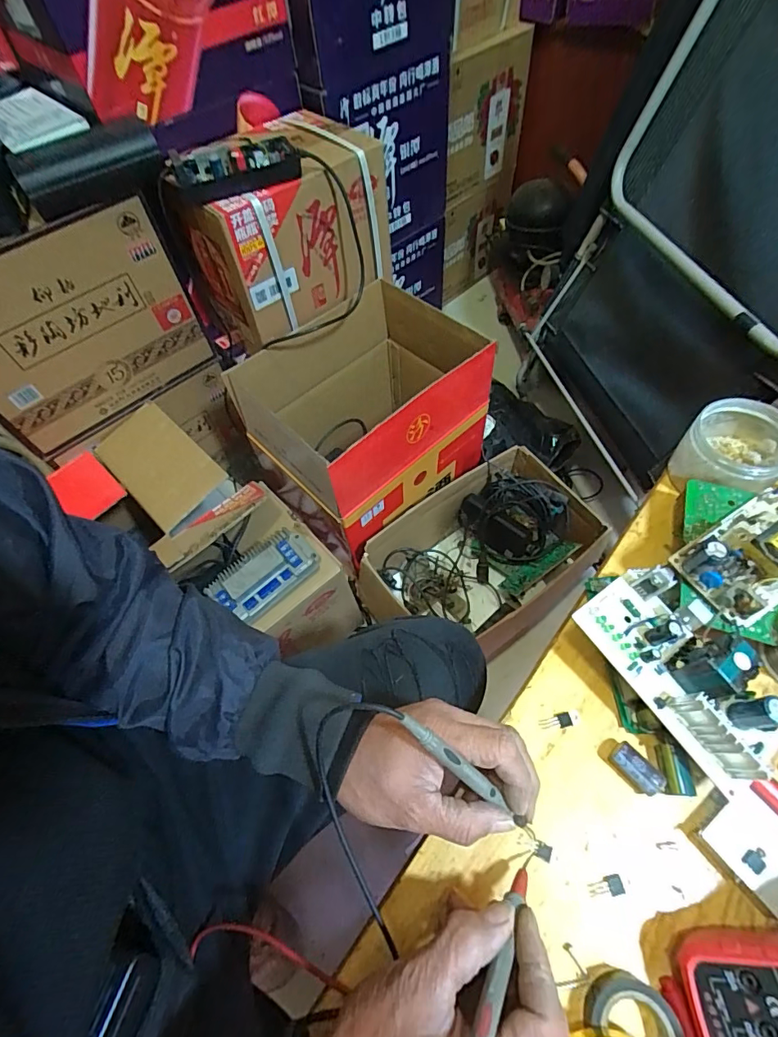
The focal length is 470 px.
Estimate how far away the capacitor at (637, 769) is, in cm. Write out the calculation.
Edges: (614, 746), (663, 793)
Actual span ≈ 4.7 cm
Span in the image = √((663 - 614)² + (793 - 746)²) = 68 px
Distance = focal length · actual span / span in the image = 470 · 4.7 / 68 = 32.5 cm
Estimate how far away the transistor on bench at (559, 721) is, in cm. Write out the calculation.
Edges: (539, 727), (579, 715)
Actual span ≈ 3.1 cm
Span in the image = √((579 - 539)² + (727 - 715)²) = 42 px
Distance = focal length · actual span / span in the image = 470 · 3.1 / 42 = 34.7 cm
